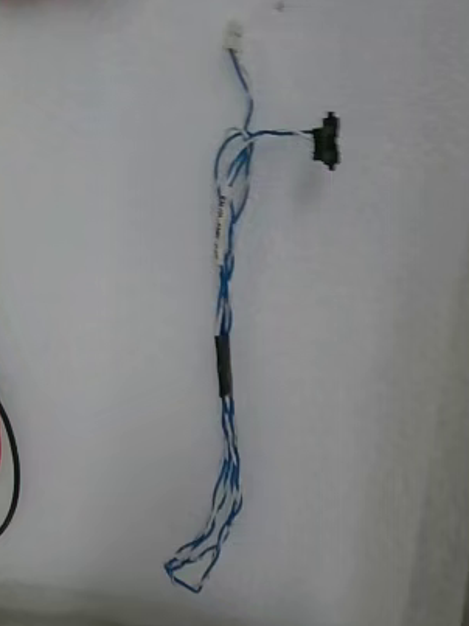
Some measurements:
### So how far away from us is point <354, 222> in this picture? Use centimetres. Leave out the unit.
19.3

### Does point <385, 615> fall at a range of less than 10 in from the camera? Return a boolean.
True

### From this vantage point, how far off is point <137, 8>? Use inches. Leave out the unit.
7.8

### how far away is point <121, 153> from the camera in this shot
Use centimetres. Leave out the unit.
20.0

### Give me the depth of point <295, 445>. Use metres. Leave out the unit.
0.198

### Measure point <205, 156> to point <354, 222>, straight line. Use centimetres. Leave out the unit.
5.1

